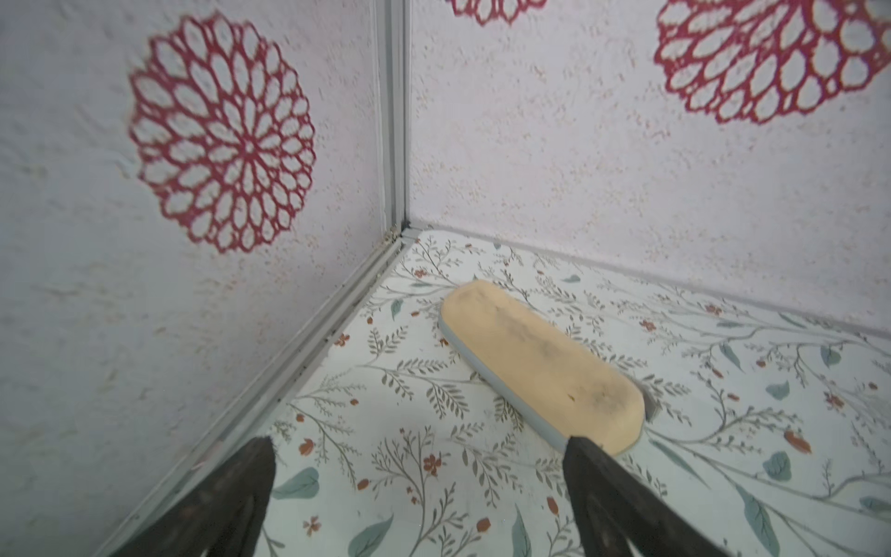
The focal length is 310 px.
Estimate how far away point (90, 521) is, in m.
0.219
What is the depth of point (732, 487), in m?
0.222
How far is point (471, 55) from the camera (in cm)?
38.5
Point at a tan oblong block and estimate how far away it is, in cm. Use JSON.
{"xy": [561, 385], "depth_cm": 23.3}
